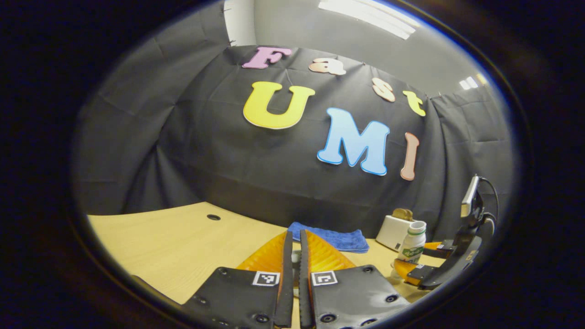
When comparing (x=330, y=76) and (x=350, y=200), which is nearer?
(x=350, y=200)

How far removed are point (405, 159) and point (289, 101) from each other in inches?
29.64

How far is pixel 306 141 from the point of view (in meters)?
0.66

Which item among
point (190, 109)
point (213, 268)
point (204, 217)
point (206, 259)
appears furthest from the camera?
point (190, 109)

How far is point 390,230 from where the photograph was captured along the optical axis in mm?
524

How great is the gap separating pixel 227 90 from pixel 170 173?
2.063 feet

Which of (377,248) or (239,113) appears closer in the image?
(377,248)

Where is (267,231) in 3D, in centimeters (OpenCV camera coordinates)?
(-10.8, 29.8, 55.0)

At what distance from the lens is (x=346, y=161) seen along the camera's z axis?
65.0 cm

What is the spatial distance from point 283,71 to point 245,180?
0.79 meters

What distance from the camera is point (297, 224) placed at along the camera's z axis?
635mm

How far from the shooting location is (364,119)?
691 mm

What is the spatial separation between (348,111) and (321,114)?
6.25 inches

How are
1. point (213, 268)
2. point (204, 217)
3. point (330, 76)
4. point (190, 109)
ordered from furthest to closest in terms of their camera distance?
point (330, 76), point (190, 109), point (204, 217), point (213, 268)

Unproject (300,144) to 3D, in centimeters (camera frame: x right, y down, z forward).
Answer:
(3.3, -13.0, 66.2)

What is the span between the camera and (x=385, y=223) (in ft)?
1.91

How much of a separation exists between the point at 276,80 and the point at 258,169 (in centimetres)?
62.4

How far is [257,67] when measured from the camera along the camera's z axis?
2.424 ft

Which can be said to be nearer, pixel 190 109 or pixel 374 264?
pixel 374 264

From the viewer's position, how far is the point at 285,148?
0.66 m

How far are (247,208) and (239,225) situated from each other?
0.14 metres

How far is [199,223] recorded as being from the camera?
0.42 m

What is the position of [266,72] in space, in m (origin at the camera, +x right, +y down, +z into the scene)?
(-0.170, -0.704, 0.740)
